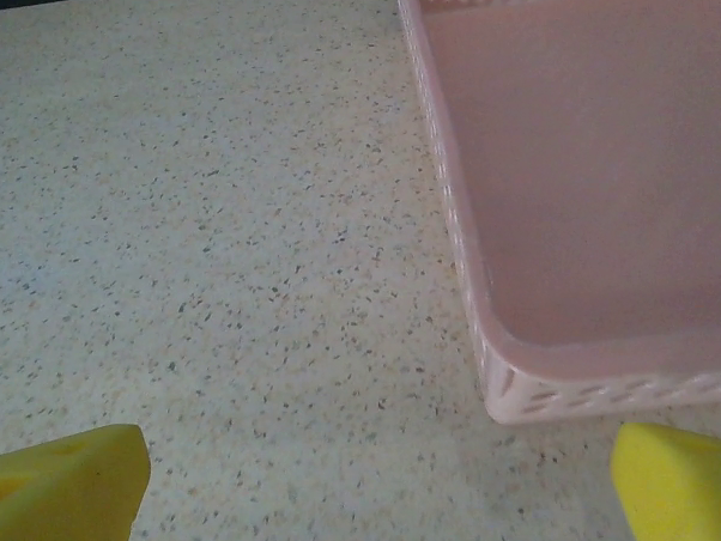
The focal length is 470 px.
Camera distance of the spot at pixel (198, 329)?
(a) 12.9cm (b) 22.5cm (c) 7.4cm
b
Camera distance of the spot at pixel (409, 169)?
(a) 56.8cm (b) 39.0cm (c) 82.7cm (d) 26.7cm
d
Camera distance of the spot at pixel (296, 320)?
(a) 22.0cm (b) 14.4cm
a
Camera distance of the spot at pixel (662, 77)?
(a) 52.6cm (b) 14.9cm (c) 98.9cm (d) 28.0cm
d
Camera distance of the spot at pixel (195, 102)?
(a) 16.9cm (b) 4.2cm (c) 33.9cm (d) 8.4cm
c
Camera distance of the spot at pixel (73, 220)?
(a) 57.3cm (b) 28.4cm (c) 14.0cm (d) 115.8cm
b
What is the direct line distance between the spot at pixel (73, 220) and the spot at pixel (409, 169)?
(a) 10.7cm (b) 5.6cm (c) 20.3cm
c
